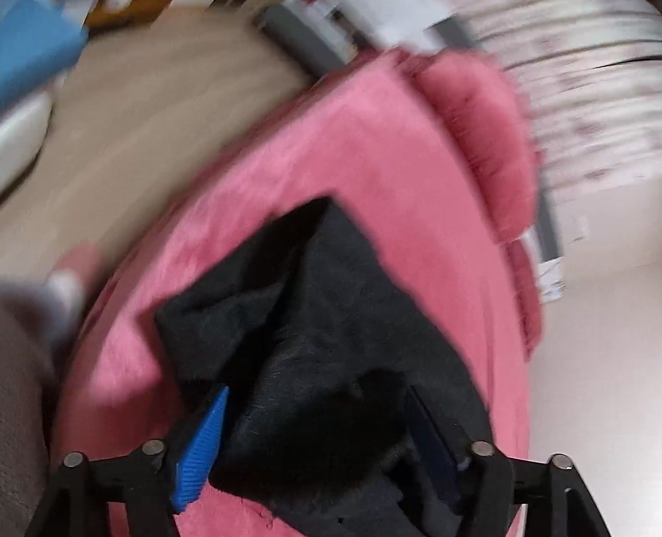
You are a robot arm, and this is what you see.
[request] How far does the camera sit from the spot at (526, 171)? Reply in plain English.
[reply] Depth: 93.2 centimetres.
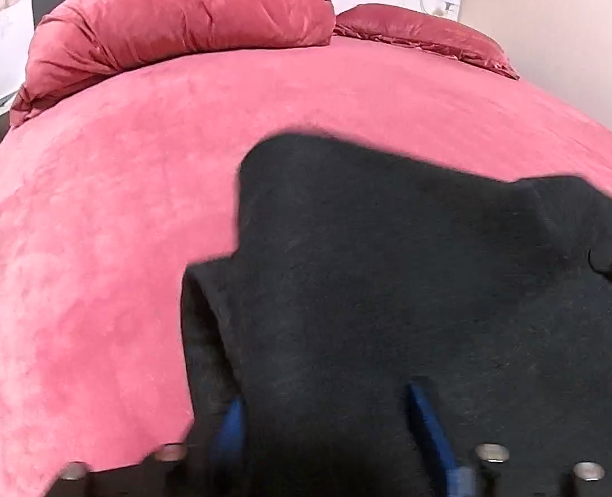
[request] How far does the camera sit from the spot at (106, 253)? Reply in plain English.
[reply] Depth: 22.1 centimetres.
